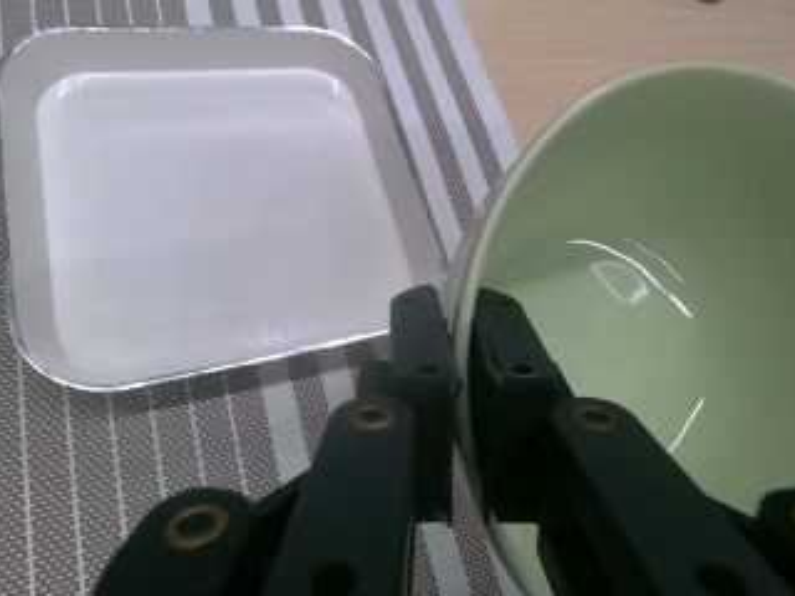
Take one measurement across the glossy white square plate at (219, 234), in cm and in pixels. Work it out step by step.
Actual size ≈ 15.6 cm
Opposite edges: (7, 214), (418, 190)
Apparent size = √((418 - 7)² + (214 - 190)²) = 412 px
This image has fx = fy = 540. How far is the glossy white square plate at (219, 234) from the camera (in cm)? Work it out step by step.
Distance from the camera = focal length × actual size / apparent size = 540 × 15.6 / 412 = 20.4 cm
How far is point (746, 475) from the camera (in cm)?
16.5
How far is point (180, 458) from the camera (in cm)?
18.3
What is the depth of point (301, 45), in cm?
25.0
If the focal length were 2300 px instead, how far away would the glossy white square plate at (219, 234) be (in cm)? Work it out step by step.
Distance from the camera = focal length × actual size / apparent size = 2300 × 15.6 / 412 = 87.1 cm
